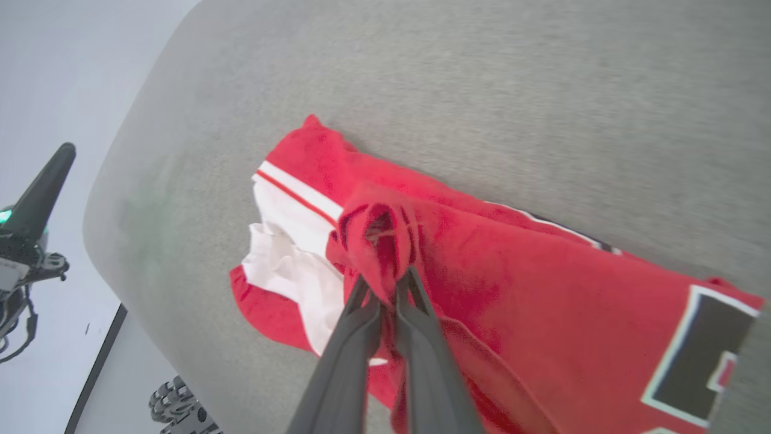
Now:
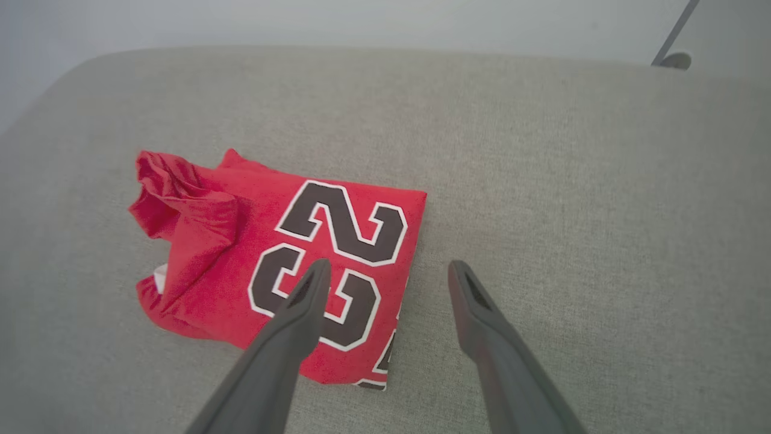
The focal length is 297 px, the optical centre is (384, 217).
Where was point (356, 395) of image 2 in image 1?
out of view
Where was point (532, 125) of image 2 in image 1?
out of view
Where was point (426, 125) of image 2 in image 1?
[583, 75]
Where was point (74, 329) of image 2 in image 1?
[191, 291]
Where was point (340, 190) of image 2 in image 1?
moved
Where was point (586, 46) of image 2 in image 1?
out of view
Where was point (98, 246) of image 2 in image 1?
[205, 215]
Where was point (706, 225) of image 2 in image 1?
out of view
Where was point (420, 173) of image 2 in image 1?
[565, 160]
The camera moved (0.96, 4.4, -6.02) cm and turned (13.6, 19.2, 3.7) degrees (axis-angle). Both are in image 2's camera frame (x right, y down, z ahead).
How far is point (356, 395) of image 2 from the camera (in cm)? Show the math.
In image 1: out of view, so can't triangulate
Depth ≈ 18.7 cm
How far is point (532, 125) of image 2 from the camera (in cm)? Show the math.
In image 1: out of view, so can't triangulate
Depth ≈ 27.0 cm
